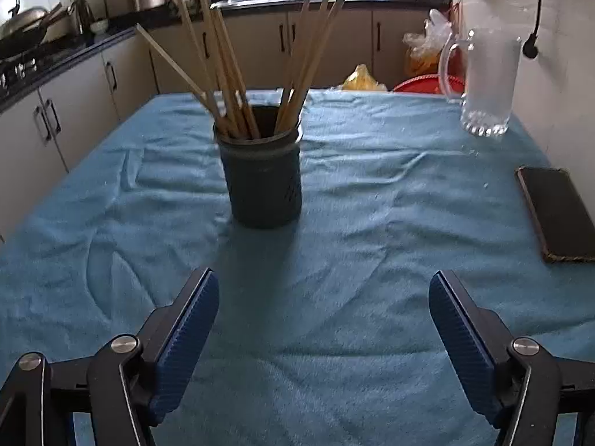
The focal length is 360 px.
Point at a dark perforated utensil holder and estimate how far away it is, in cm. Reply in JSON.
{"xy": [260, 169], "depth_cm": 30.2}
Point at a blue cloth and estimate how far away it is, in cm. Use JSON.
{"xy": [324, 409], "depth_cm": 19.5}
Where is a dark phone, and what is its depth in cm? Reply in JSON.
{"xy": [568, 237], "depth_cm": 29.7}
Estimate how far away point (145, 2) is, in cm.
140.8
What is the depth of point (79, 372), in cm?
6.3
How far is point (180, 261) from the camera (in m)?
0.308
